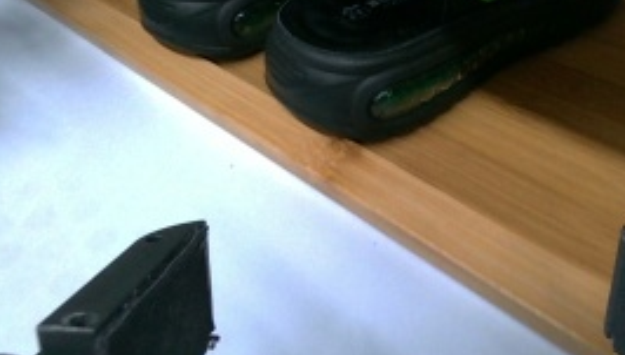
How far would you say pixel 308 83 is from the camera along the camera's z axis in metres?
0.180

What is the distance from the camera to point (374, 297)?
15.4cm

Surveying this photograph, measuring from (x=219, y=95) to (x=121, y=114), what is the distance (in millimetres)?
50

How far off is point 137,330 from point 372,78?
124 millimetres

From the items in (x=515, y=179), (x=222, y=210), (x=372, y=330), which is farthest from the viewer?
(x=222, y=210)

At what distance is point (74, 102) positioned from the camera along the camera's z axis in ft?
0.820

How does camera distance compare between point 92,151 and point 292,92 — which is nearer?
point 292,92

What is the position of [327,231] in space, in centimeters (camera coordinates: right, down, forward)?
(0.6, 1.9, 17.3)

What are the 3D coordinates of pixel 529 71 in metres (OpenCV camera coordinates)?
(0.088, -0.043, 0.203)

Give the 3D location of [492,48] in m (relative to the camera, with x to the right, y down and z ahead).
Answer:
(0.068, -0.049, 0.190)

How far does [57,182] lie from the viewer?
21.5cm

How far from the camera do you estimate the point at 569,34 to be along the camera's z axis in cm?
20.7

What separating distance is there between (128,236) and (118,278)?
0.391ft

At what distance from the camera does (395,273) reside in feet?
0.519

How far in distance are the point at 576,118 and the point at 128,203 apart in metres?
0.171

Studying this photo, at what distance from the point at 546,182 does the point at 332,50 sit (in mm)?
85

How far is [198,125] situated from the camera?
0.222m

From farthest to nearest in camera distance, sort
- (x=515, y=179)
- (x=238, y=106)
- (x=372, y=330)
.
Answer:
(x=238, y=106) > (x=515, y=179) > (x=372, y=330)

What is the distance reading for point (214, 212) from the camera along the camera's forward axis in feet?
0.619

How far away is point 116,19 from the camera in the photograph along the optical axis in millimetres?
276

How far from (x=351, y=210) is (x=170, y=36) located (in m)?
0.120

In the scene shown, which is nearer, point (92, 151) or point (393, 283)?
point (393, 283)

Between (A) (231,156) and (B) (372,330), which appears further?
(A) (231,156)
